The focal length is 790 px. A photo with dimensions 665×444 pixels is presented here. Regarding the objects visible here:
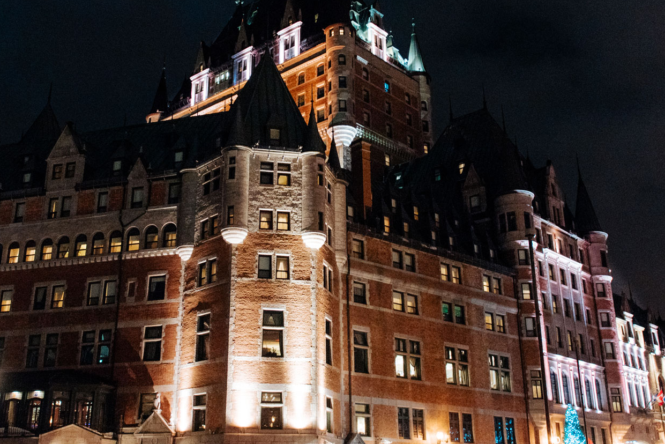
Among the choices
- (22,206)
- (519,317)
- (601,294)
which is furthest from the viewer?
(601,294)

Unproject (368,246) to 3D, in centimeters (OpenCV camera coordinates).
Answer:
(244, 164, 5370)

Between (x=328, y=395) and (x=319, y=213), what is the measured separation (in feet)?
34.3

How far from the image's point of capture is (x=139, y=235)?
50.4 m

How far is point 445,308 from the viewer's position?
5862 centimetres

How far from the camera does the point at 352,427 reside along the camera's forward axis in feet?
157

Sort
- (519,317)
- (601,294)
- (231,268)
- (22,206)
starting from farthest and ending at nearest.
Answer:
1. (601,294)
2. (519,317)
3. (22,206)
4. (231,268)

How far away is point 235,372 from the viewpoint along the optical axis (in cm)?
4266

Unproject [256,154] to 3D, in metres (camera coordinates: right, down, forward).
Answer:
(-4.57, -4.06, 46.97)

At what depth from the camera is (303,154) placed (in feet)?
156

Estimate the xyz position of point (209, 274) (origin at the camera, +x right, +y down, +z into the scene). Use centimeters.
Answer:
(-731, 310, 4651)

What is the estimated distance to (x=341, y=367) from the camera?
48.5 m

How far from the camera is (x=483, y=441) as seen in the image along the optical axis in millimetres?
57374

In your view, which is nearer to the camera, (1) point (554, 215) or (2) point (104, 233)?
(2) point (104, 233)

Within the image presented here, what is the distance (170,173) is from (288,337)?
1453 cm

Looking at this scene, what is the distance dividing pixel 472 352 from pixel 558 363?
36.7ft

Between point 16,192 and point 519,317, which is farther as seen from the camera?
point 519,317

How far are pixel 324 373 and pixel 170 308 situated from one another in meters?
10.5

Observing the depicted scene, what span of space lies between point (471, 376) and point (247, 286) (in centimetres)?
2199

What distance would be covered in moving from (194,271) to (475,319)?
2347 centimetres

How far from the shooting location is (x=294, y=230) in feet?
151

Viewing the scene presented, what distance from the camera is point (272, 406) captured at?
140 feet

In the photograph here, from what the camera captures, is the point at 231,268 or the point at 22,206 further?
the point at 22,206
